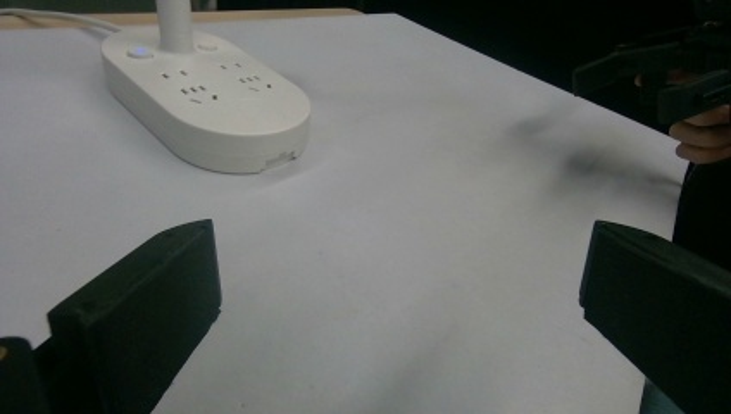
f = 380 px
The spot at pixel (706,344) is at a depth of 6.1 cm.
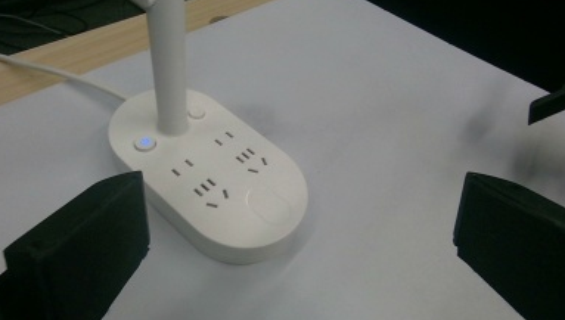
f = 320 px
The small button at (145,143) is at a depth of 24.2 cm.
